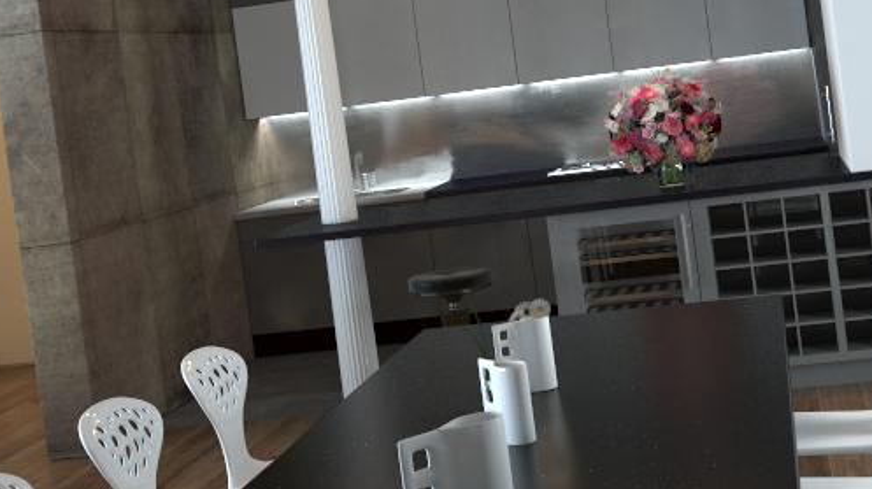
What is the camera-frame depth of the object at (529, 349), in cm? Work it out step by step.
Edges: (524, 302), (532, 391)
Real span parallel to the image plane ≈ 23.2 cm
Span in pixels = √((532 − 524)² + (391 − 302)²) = 89 px
Focal length ≈ 1560 px
Distance = focal length × real span / span in pixels = 1560 × 23.2 / 89 = 406.7 cm
